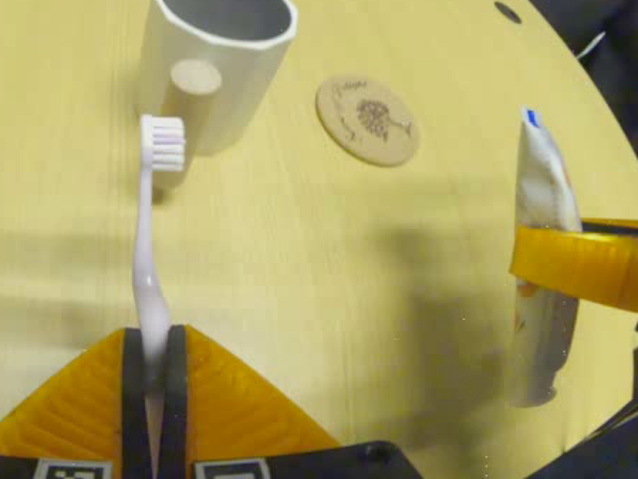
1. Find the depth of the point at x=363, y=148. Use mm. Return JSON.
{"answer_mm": 347}
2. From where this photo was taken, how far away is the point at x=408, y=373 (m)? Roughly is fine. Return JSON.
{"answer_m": 0.29}
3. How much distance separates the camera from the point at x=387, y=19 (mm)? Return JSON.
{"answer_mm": 458}
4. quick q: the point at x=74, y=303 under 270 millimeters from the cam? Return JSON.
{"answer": true}
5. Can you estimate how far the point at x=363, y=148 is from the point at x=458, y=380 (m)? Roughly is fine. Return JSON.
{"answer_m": 0.21}
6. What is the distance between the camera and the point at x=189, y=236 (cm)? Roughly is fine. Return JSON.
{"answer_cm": 26}
